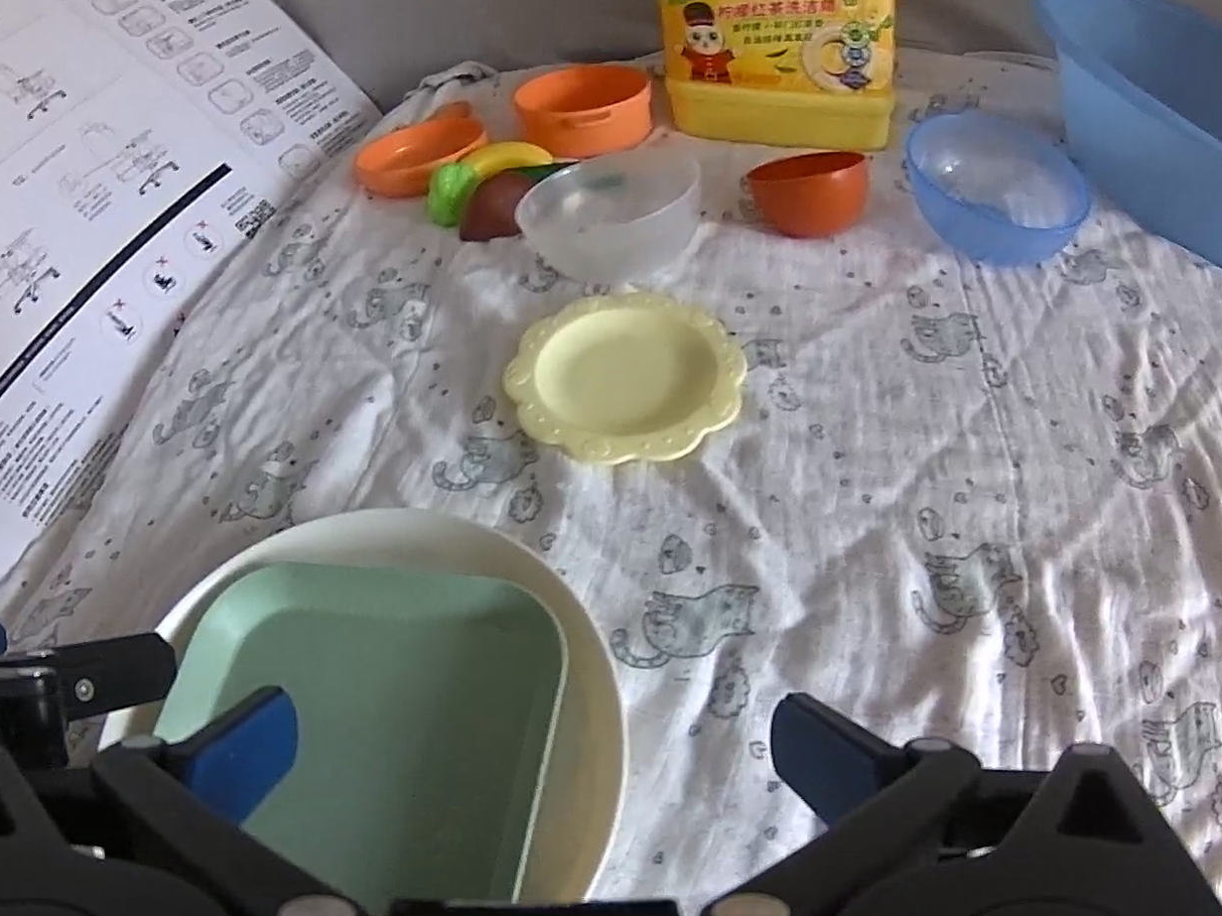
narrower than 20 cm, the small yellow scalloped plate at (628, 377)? Yes.
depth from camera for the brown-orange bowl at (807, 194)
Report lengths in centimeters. 31.1 cm.
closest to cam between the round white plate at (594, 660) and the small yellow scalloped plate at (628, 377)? The round white plate.
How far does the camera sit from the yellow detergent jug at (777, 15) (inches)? 13.4 in.
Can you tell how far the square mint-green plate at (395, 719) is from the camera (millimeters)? 230 mm.
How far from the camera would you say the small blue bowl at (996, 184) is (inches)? 13.5 in.
